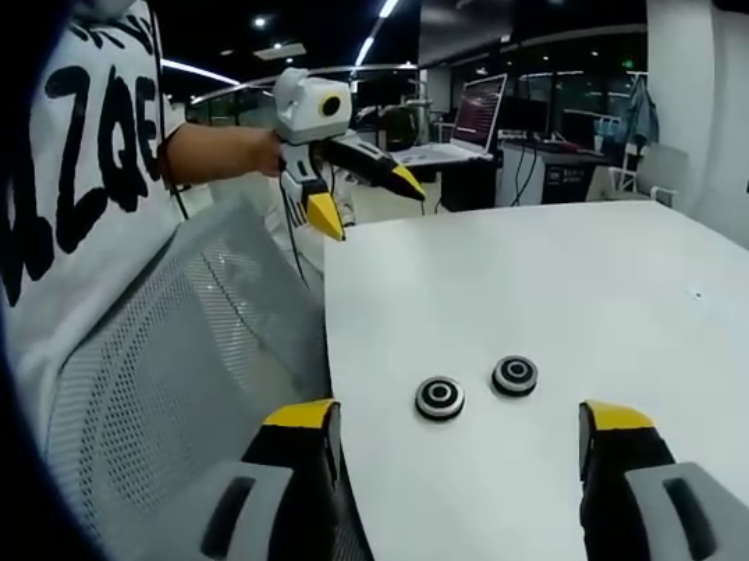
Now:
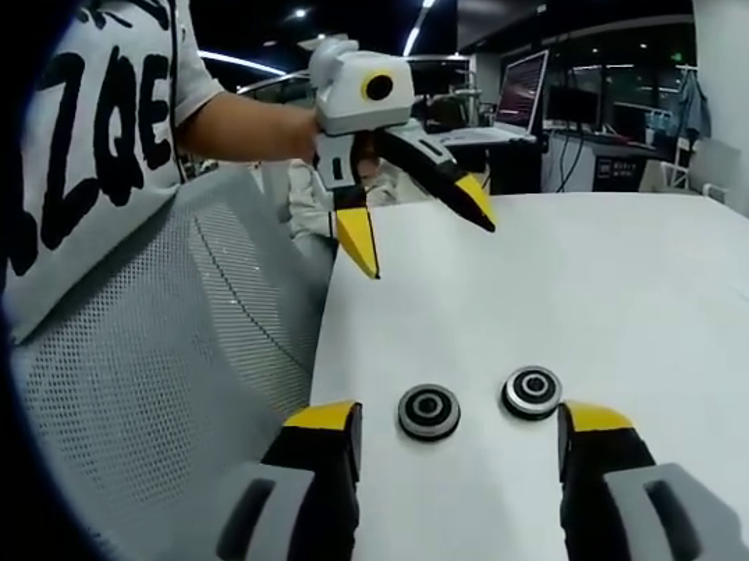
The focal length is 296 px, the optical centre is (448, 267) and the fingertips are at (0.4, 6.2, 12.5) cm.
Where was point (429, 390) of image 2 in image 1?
[439, 381]
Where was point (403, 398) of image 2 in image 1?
[419, 387]
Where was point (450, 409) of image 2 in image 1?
[457, 394]
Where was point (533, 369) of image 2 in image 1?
[515, 358]
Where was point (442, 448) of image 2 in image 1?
[451, 426]
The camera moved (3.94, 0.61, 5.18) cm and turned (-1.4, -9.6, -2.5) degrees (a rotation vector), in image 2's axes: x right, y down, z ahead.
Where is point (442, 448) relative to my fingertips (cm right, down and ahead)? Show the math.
Same point in image 1: (451, 426)
Lens distortion: large, but it mostly cancels out here
Without the rotation = (451, 426) rotated by (1.4, 9.6, 2.5) degrees = (494, 420)
Disparity in x = 494 − 442 = 52 px
Pixels from centre = 494 − 448 = 46 px
Depth = (focal length × move right − pixels from centre × move ahead) / disparity = (296 × 3.94 − 46 × 5.18) / 52 = (1166.24 − 238.28) / 52 = 927.96 / 52 = 17.8 cm
Right of the camera ≈ -0.4 cm
Down from the camera ≈ 12.6 cm
From the fingertips = (right, down, depth) − fingertips = (-0.4, 12.6, 17.8) − (0.4, 6.2, 12.5) = (-0.8, 6.4, 5.3) cm
Between the fingers? no
